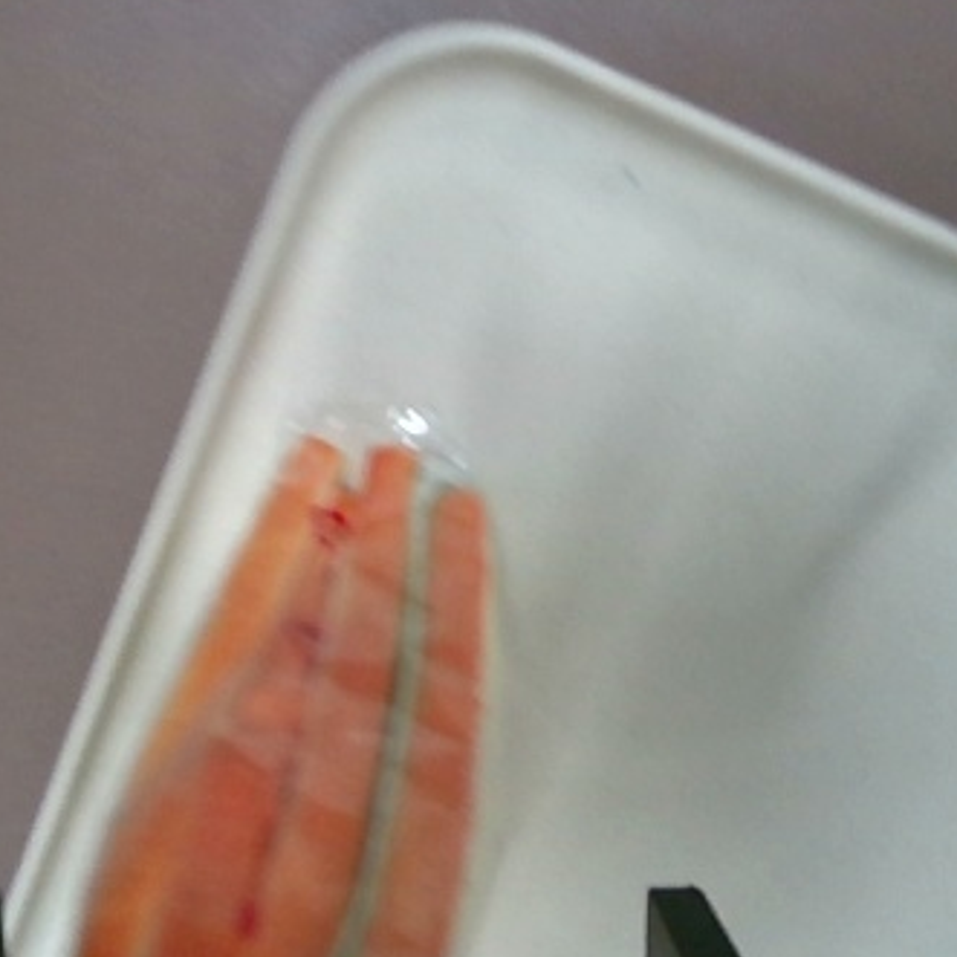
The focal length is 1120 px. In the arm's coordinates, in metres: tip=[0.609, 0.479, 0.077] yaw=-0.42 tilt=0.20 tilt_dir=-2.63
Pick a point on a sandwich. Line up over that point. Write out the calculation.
Sandwich: pixel (316, 796)
Where the gripper would land: (387, 729)
Error right in the image ≈ -0.011 m
Error up in the image ≈ -0.009 m
Image right, in the arm's axes = (cos(yaw), sin(yaw)) = (cos(-0.42), sin(-0.42)) = (0.913, -0.408)
Image up, in the arm's axes = (-sin(yaw), cos(yaw)) = (0.408, 0.913)
Move = error right · image right + error up · image up = -0.011 · (0.913, -0.408) + (-0.009) · (0.408, 0.913) = (-0.014, -0.004) m
New position = tip + move = (0.609, 0.479) + (-0.014, -0.004) = (0.595, 0.475) m
Distance to move = √((-0.014)² + (-0.004)²) = 0.015 m
Lined up before the move (within 0.02 m)? 0.015 < 0.02, so yes
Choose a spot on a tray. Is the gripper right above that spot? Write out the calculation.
Tray: pixel (854, 573)
Where the gripper would land: (387, 729)
Error right in the image ≈ 0.088 m
Error up in the image ≈ 0.022 m
Image right, in the arm's axes = (cos(yaw), sin(yaw)) = (cos(-0.42), sin(-0.42)) = (0.913, -0.408)
Image up, in the arm's axes = (-sin(yaw), cos(yaw)) = (0.408, 0.913)
Move = error right · image right + error up · image up = 0.088 · (0.913, -0.408) + 0.022 · (0.408, 0.913) = (0.089, -0.016) m
New position = tip + move = (0.609, 0.479) + (0.089, -0.016) = (0.698, 0.463) m
Distance to move = √(0.089² + (-0.016)²) = 0.090 m
Lined up (within 0.02 m)? 0.090 ≥ 0.02, so no
